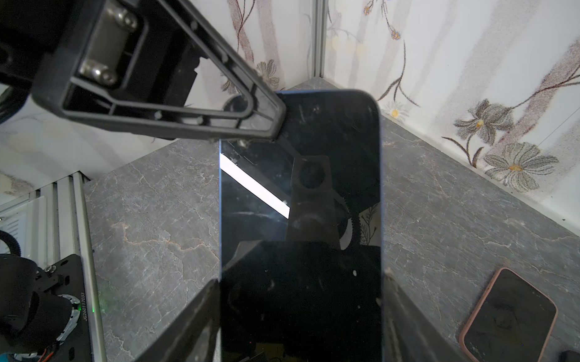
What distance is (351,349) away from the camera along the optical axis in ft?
0.282

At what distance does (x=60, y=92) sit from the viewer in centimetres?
7.8

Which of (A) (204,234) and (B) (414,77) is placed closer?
(A) (204,234)

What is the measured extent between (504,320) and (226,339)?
1.337ft

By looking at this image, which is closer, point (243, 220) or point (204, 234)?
point (243, 220)

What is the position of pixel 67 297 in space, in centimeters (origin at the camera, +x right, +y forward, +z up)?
(-33.9, 34.5, -16.6)

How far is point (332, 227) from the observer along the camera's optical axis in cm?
8.8

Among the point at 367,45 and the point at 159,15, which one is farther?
the point at 367,45

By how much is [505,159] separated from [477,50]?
0.224m

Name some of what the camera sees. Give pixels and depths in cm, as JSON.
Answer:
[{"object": "phone", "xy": [300, 219], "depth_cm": 9.0}]

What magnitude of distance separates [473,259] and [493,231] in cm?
7.5

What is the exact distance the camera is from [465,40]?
0.393 metres

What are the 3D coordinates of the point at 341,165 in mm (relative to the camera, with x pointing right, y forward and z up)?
(22, 89, 7)

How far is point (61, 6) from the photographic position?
78 mm

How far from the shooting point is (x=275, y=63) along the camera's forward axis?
64.7 cm

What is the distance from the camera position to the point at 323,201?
0.293ft

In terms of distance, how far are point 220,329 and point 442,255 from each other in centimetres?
39.5

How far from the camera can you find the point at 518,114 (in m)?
0.381
